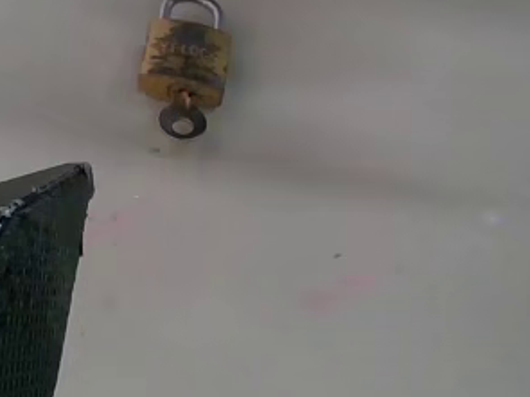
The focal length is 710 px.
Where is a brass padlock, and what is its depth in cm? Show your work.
Location: (182, 76)
Edges: (144, 56), (227, 73)
Size in pixels = √((227 − 144)² + (73 − 56)²) = 85 px
Physical size ≈ 2.2 cm
Distance = focal length × physical size ÷ size in pixels = 710 × 2.2 ÷ 85 = 18.4 cm
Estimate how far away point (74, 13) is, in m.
0.202
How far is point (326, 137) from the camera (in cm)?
18.1
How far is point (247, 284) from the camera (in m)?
0.149
